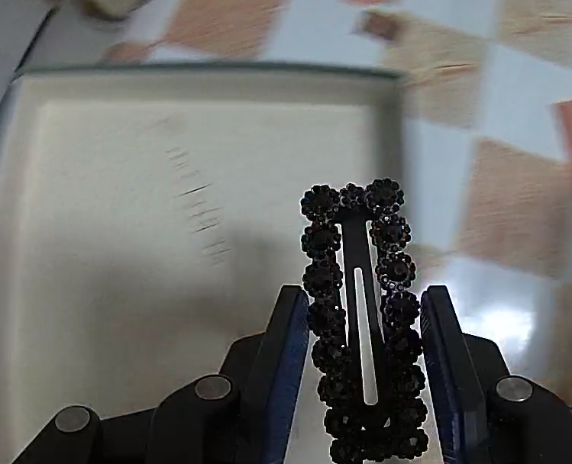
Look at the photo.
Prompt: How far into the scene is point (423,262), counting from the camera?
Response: Roughly 22 cm.

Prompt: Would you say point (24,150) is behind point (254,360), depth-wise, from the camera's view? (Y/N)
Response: Y

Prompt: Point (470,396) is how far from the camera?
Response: It's 8 cm away.

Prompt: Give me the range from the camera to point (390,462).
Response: I'd estimate 20 cm.

